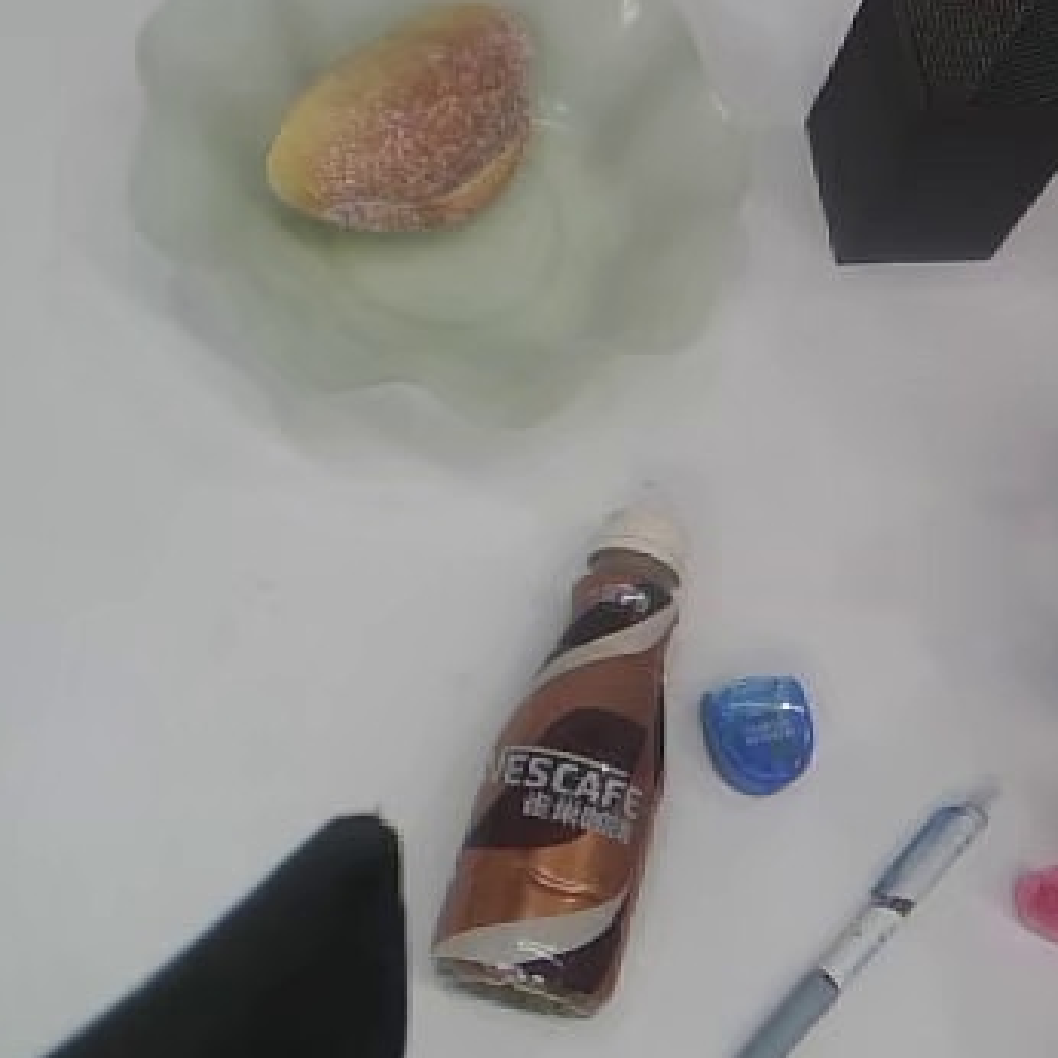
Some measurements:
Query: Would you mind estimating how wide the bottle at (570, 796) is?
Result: about 2.1 in
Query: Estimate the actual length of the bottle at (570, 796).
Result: about 6.6 in
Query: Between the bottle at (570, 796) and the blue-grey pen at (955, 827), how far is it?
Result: about 6.0 in
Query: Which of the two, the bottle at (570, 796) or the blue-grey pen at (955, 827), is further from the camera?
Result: the blue-grey pen
